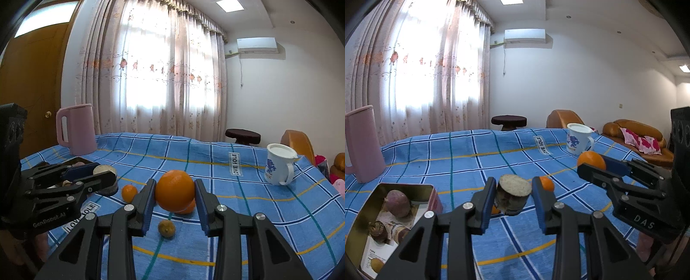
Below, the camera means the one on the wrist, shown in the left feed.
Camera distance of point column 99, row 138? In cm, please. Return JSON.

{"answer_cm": 58.2}

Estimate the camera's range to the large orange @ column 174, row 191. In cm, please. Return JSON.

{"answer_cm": 10.3}

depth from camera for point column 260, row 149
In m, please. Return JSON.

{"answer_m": 0.394}

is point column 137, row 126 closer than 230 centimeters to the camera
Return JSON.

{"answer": true}

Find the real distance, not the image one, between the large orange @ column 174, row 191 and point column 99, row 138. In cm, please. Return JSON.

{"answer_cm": 61.3}

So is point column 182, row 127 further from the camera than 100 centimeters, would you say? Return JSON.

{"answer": true}

